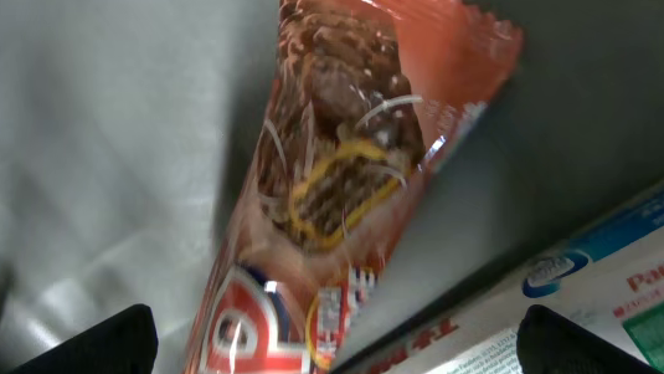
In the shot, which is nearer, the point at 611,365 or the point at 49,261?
the point at 611,365

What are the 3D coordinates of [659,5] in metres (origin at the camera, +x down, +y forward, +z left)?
(-0.040, 0.088, -0.073)

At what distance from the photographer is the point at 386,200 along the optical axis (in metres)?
0.092

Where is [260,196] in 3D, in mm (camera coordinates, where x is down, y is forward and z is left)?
(2, 94, 17)

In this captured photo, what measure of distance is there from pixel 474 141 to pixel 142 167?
0.089 metres

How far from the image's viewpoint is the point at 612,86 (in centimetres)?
9.4

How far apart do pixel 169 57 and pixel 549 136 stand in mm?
97

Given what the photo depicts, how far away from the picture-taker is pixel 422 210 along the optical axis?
0.353 feet

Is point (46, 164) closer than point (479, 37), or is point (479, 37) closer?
point (479, 37)

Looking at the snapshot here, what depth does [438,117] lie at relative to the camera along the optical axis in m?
0.090

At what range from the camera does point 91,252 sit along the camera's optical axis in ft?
0.399

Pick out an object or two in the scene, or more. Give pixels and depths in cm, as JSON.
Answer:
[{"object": "snack wrapper", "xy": [344, 196], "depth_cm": 9.0}, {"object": "Panadol box", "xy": [629, 296], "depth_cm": 8.7}]

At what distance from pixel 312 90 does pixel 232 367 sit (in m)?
0.067

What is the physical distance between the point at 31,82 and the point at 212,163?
0.173 ft

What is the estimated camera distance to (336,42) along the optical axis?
0.087 metres

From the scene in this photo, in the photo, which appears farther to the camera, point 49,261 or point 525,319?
point 49,261

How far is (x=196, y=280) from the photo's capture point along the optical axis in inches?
4.78

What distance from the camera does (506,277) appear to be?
10.9 cm
